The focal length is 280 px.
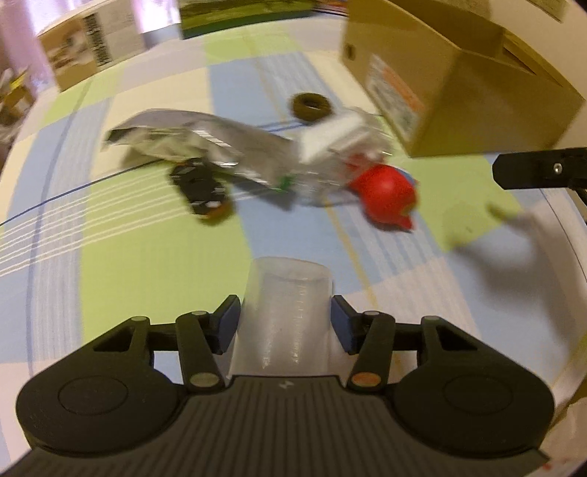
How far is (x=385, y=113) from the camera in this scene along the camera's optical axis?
27.5 cm

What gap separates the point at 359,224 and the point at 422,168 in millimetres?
103

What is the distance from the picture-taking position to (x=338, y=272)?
19.5 centimetres

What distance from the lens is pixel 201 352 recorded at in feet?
0.24

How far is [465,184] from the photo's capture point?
0.24 metres

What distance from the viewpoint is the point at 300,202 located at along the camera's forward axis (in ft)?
0.73

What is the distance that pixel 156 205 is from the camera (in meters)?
0.21

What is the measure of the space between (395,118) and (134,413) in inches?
12.03

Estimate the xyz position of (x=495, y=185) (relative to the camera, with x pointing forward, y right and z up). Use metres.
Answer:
(0.247, 0.228, 0.059)

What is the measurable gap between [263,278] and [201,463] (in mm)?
116

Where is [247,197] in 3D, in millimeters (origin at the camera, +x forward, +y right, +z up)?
(222, -38, 34)

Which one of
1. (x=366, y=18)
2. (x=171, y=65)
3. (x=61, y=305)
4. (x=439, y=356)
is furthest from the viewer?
(x=171, y=65)

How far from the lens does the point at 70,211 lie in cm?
20.9

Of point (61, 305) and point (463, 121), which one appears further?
point (463, 121)

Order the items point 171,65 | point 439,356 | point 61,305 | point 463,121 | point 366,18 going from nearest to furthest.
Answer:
point 439,356 < point 61,305 < point 463,121 < point 366,18 < point 171,65

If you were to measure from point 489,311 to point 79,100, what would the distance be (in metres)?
0.58

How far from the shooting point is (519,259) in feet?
0.67

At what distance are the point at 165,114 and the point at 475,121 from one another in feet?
0.95

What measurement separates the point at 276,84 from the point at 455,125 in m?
0.21

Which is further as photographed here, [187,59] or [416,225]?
[187,59]

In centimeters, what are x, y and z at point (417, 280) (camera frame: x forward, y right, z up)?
(19.4, 9.4, -3.2)

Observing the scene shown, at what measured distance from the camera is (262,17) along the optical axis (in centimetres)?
40.7

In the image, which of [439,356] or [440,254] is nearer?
[439,356]
